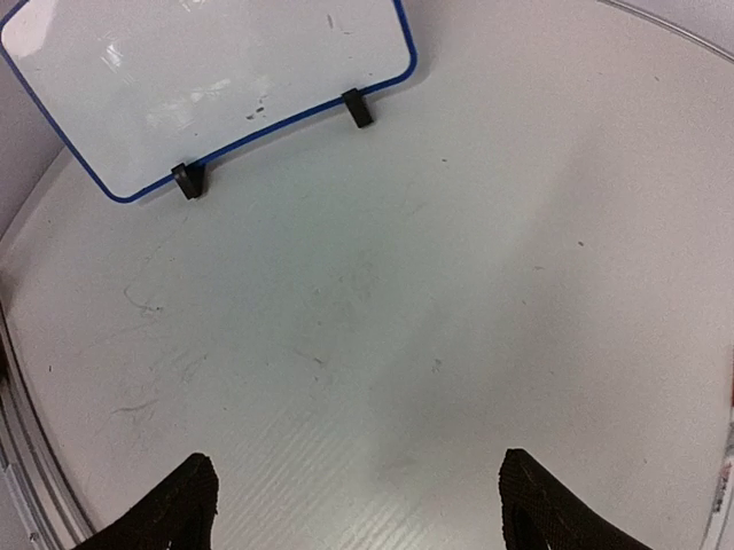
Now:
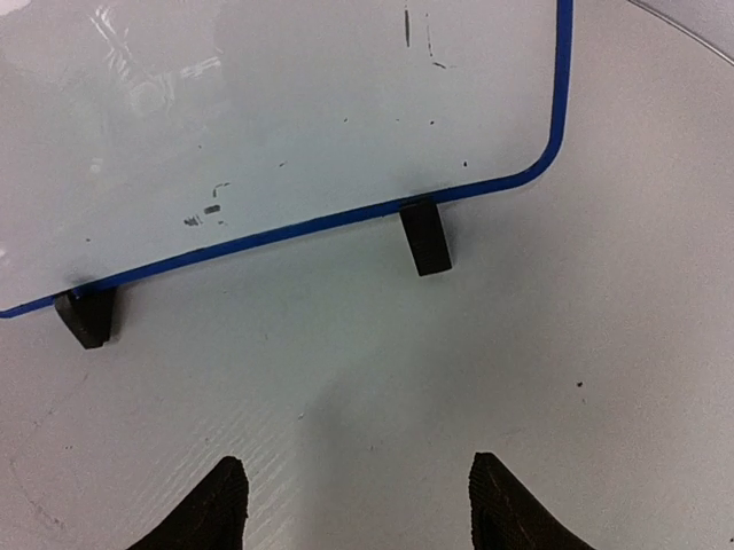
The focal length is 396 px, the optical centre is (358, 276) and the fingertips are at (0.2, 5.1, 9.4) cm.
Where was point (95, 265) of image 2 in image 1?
[197, 148]
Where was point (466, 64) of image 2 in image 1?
[358, 30]
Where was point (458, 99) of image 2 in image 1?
[358, 45]
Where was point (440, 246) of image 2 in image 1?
[366, 112]
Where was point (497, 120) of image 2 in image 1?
[379, 51]
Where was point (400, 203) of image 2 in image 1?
[344, 96]
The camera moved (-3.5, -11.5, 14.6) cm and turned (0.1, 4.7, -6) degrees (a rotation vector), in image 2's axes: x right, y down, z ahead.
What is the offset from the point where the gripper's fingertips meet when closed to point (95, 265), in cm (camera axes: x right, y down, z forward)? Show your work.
Match in image 1: (197, 148)
Lens distortion: too large to triangulate
Estimated depth ≈ 14.4 cm
Right of the camera ≈ -11.3 cm
Down from the camera ≈ -0.5 cm
Offset = (right, down, depth) − fingertips = (-11.3, -0.5, 14.4) − (0.2, 5.1, 9.4) = (-11.5, -5.6, 5.0) cm
Between the fingers? no
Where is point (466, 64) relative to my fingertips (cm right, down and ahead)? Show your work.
Match in image 1: (358, 30)
Lens distortion: significant, but it mostly cancels in the depth
With the camera's turn undone = (358, 30) rotated by (-0.1, -4.7, 6) degrees = (351, 30)
Parallax in x = 351 − 466 = -115 px
Pixels from centre = 351 − 358 = -7 px
Depth = (focal length × move right − pixels from centre × move ahead) ÷ parallax = (396 × (-3.5) − (-7) × 14.6) ÷ (-115) = (-1386 − (-102.2)) ÷ (-115) = -1283.8 ÷ (-115) = 11.2 cm
Right of the camera ≈ 3.5 cm
Down from the camera ≈ -6.9 cm
Offset = (right, down, depth) − fingertips = (3.5, -6.9, 11.2) − (0.2, 5.1, 9.4) = (3.3, -12.0, 1.8) cm
Between the fingers? no
